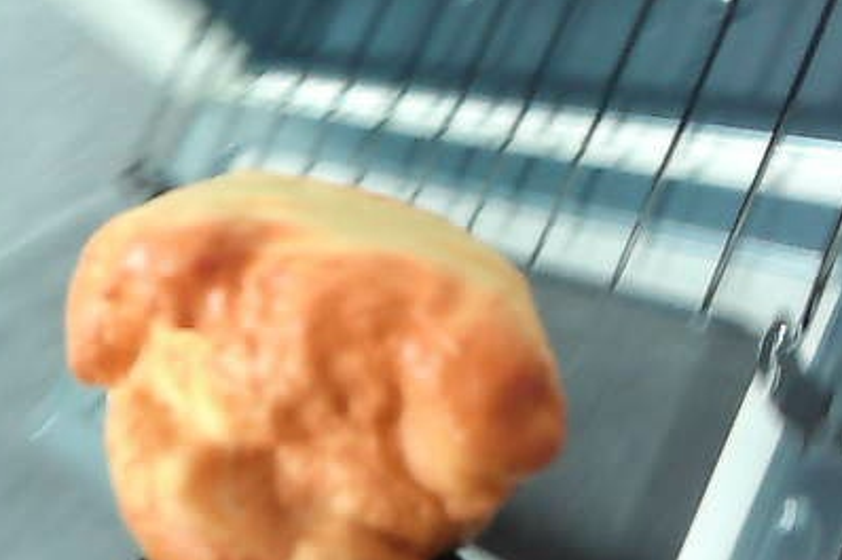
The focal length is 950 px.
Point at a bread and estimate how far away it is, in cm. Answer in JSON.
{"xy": [309, 413], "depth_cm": 8.1}
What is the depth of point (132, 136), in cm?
52.2
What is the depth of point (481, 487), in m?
0.082
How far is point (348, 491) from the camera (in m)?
0.081
